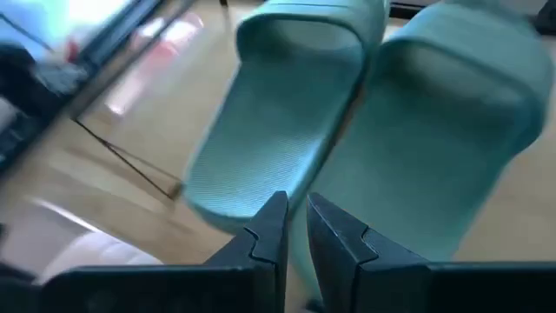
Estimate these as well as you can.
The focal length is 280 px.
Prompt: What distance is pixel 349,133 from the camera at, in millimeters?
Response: It's roughly 187 mm from the lens.

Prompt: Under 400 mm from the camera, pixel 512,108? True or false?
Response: true

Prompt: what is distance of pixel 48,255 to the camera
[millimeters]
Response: Roughly 367 mm.

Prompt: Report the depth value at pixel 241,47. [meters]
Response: 0.216 m or so.

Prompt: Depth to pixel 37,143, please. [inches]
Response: It's 18.5 in away.

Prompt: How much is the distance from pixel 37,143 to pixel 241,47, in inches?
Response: That's roughly 18.0 in.

